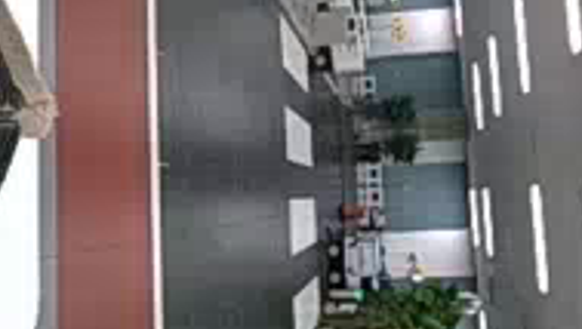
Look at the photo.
How much depth separates the surface at (103, 247) from the surface at (488, 29)? Give it in centimeters. Return JSON. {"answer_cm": 790}
How much depth separates the surface at (87, 222) from the surface at (247, 63)? Give it in centimeters. Return JSON. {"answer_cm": 269}
How much depth separates the surface at (177, 201) from the surface at (352, 38)? Give it in centimeters. Return JSON. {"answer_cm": 550}
Estimate how far from the lens the surface at (173, 309) is. Give it in centimeters. Return JSON. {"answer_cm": 319}
The surface at (173, 309) and the surface at (177, 201): distance? Give it in centimeters. Return JSON. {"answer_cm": 52}
Quick check: how far is the surface at (103, 247) from the surface at (247, 63)? Give it in centimeters. Return JSON. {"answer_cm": 281}
